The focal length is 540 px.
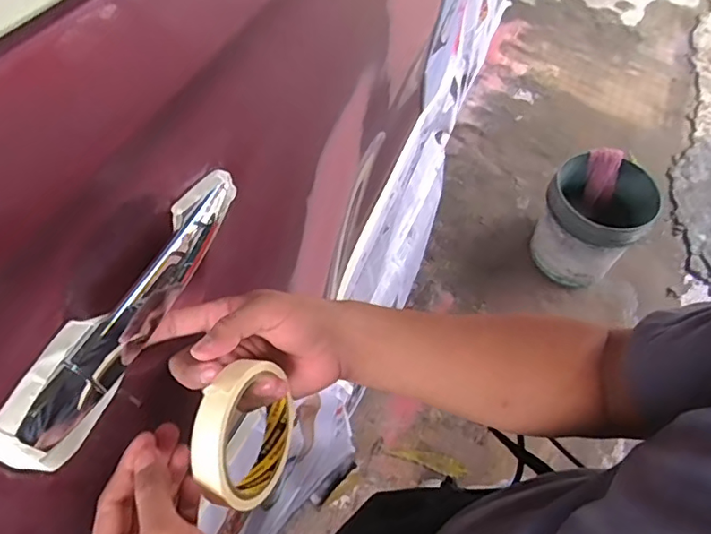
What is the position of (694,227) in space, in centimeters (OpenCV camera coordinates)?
(133.8, -15.7, 213.6)

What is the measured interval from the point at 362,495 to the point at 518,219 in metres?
1.181

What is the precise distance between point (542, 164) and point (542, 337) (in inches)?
77.54

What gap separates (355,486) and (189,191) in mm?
1211

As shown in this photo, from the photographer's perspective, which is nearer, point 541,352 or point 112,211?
point 112,211

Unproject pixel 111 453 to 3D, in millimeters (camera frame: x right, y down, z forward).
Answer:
(-165, 126, 366)

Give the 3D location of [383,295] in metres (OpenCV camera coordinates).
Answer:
(0.070, 0.070, 1.340)

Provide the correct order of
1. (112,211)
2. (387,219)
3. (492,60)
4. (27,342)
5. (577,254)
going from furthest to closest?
(492,60) → (577,254) → (387,219) → (112,211) → (27,342)

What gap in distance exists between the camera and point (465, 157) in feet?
7.298

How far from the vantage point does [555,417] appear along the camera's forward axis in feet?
1.382

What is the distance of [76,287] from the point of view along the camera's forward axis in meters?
0.356

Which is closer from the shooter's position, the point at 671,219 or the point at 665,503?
the point at 665,503

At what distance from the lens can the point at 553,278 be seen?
188.9cm

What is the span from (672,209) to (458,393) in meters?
2.143

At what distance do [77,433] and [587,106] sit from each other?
2.667 m

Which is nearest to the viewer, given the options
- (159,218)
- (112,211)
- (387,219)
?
(112,211)

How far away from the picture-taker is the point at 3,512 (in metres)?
0.308

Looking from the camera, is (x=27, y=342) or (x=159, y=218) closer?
(x=27, y=342)

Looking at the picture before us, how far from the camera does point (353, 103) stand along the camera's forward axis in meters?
0.717

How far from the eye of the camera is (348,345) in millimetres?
411

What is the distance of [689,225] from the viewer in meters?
2.142

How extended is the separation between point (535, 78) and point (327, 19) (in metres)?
2.299

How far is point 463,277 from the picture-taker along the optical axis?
187.6cm
